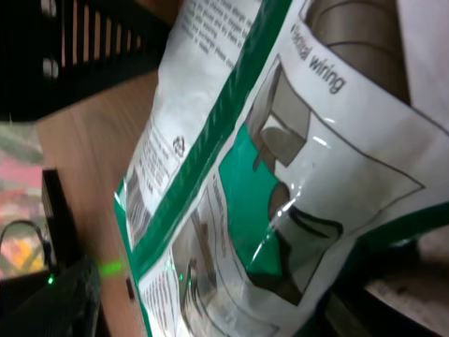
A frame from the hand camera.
- Were this image turned on its side clockwise, would the package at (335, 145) be shown above or below the barcode?
Options: above | below
- below
- If a portrait-mode effect kept the foreground crisp and blurred the background, which of the package or the barcode would end up blurrier?
Options: the package | the barcode
- the barcode
- Is a rightward sweep from the image centre the one that risks meeting the barcode?
Options: no | yes
- no
- Bucketing x into two bins where bin 0 is the left half, which does the package fall in, column 1 or column 0?
Options: column 0 | column 1
- column 1
- If a robot cleared objects in order of distance from the camera, nearest first, would the package be cleared before the barcode?
Options: yes | no
- yes
